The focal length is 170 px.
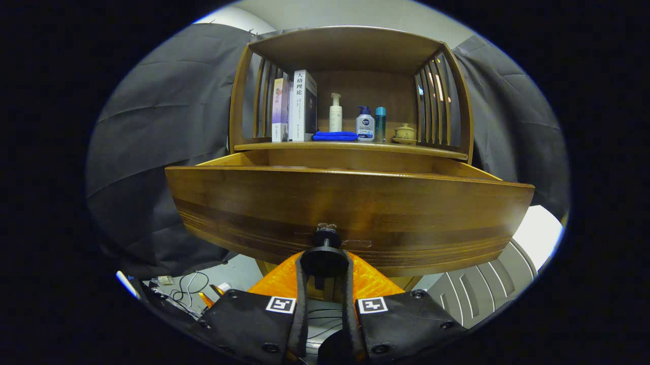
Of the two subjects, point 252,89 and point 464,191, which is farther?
point 252,89

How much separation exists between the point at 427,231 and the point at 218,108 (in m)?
1.080

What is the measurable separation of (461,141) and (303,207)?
36.6 centimetres

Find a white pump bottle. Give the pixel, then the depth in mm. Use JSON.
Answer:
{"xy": [335, 114], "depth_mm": 502}

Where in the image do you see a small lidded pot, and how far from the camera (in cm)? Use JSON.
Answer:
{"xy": [405, 133], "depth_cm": 49.0}

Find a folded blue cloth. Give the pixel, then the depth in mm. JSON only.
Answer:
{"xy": [335, 136], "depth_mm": 474}

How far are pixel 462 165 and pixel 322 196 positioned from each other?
291 millimetres

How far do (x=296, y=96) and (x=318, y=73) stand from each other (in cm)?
29.5

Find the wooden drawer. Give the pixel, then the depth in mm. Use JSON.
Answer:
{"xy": [350, 203], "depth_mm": 145}

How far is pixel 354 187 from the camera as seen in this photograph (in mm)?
139

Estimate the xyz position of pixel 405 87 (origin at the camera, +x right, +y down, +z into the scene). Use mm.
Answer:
(314, -478, 506)

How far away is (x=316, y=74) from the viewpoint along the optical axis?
54.1 cm

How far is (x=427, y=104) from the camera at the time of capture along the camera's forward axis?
1.390ft

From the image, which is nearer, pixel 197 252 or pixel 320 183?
pixel 320 183

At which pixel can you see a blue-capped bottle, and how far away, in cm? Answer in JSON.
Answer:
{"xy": [364, 125], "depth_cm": 49.7}

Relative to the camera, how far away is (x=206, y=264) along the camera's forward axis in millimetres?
729

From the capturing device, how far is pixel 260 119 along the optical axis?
0.453m

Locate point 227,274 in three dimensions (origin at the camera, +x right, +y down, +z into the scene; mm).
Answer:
(-584, 559, 701)

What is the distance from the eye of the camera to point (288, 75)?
54.2 centimetres

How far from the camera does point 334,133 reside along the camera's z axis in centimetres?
47.5

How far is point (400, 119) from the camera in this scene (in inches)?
22.13

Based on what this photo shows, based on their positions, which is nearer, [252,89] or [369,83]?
[369,83]

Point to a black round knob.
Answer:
[325,259]
